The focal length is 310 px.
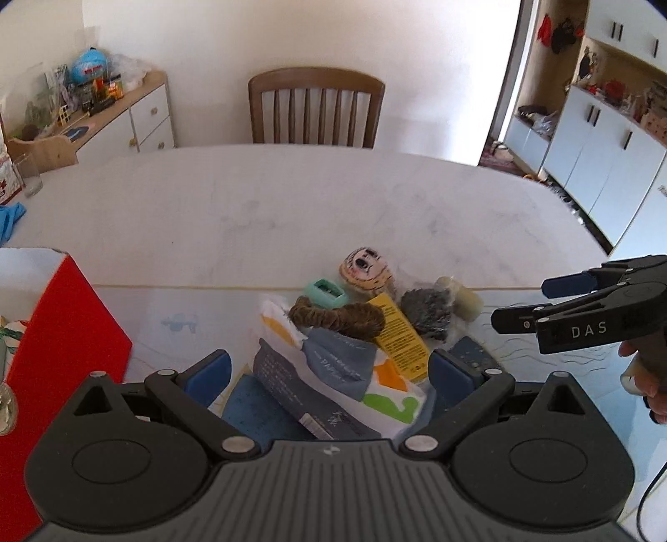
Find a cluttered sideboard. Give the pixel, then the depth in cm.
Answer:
[125,109], 62.1 cm

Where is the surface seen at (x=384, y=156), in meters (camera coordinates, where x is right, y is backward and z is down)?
(0.084, -0.471, -0.195)

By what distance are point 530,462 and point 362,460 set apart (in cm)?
3.6

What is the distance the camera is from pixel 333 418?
16.7cm

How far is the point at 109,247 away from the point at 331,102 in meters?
0.911

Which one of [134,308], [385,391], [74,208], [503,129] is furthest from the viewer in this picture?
[503,129]

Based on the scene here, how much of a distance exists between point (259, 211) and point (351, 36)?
888mm

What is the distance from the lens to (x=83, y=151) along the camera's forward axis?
47.7 centimetres

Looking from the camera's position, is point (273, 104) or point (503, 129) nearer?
point (273, 104)

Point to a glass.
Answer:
(29, 175)

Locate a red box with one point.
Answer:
(63, 334)

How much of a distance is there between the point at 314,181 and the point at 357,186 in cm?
5.7

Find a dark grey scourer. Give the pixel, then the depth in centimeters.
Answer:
[430, 313], 24.2 centimeters

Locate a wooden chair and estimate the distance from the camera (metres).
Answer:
(317, 78), 0.865 metres

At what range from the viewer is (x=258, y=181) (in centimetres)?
39.6

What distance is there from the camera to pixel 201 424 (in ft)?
0.217

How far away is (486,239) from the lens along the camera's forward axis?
35.5 centimetres

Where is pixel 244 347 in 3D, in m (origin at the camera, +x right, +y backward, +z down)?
(-0.069, -0.236, 0.054)

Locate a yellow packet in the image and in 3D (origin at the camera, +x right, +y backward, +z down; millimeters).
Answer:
[400, 338], at (49, -217, 43)

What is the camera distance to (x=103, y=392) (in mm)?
72

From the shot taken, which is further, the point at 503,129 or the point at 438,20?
the point at 503,129

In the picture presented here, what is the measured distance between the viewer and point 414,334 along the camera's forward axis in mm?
220

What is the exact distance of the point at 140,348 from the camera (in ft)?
0.729
